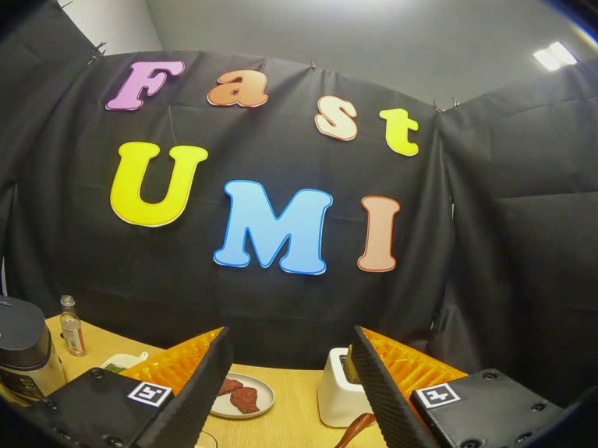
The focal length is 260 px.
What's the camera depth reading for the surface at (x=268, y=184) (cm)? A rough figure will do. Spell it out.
Eighty-two centimetres
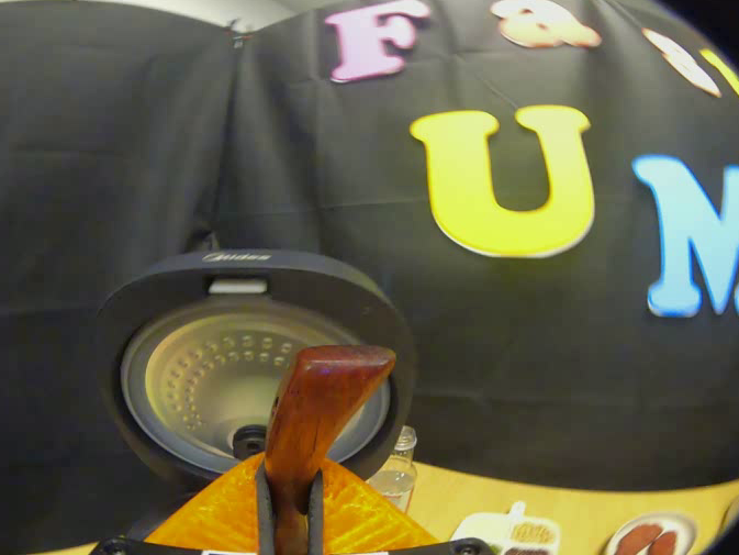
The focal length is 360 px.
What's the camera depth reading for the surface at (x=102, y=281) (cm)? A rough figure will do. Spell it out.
Eighty-nine centimetres
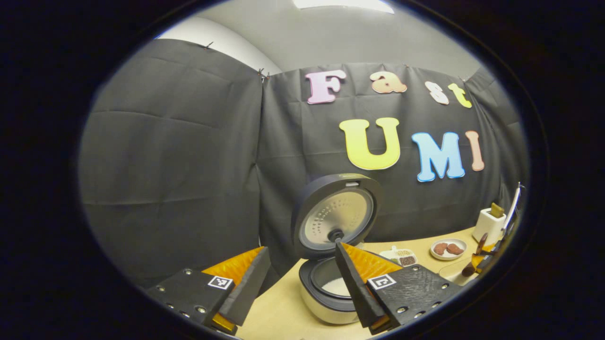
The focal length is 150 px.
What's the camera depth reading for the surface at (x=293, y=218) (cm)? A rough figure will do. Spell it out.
Thirty-two centimetres
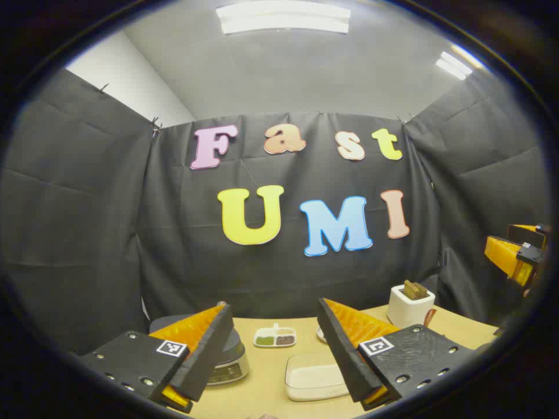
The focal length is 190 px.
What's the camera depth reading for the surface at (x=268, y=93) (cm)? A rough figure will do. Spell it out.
Two hundred forty-two centimetres
